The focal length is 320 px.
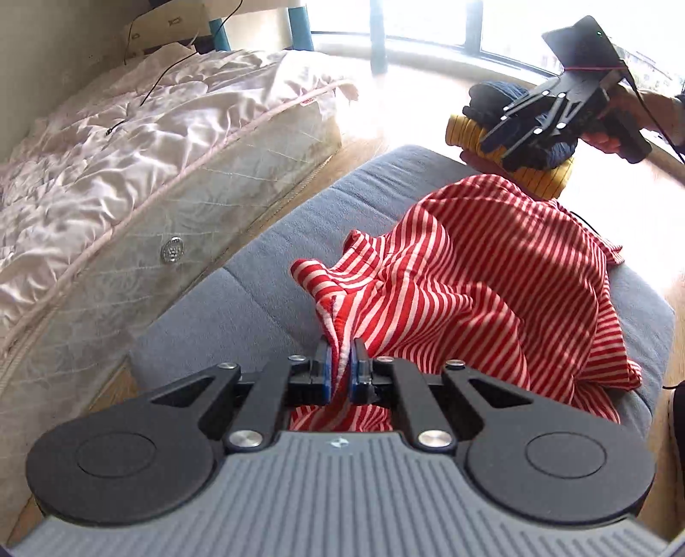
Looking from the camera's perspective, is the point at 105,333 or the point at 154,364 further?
the point at 105,333

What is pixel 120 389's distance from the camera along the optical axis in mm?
407

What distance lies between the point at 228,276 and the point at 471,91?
46.8cm

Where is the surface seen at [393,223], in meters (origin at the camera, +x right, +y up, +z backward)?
(0.066, 0.061, -0.404)

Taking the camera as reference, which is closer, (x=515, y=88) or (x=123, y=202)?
(x=123, y=202)

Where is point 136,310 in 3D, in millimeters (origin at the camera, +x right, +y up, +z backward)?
(-326, -63, -429)

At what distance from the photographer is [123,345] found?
425 mm

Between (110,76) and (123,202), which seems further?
(110,76)

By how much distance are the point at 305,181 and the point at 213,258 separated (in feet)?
0.810

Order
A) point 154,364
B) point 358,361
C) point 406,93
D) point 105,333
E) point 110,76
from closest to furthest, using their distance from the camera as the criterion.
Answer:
point 358,361
point 154,364
point 105,333
point 406,93
point 110,76

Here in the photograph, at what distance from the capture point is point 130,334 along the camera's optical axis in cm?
43.2

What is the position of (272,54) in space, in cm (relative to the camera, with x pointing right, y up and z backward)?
(-15.2, 46.8, -56.4)

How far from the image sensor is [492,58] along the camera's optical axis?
962 mm

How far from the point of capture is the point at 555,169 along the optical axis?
42.7cm

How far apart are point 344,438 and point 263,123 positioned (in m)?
0.472

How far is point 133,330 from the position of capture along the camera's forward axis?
435 millimetres

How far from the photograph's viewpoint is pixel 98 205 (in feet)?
0.987

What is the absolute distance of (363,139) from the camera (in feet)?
2.383

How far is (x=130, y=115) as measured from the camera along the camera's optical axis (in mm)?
551

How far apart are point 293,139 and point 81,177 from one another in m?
0.394

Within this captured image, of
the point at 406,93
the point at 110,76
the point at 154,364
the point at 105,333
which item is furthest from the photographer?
the point at 110,76

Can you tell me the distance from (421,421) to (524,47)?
1363 mm

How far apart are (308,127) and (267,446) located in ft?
1.987
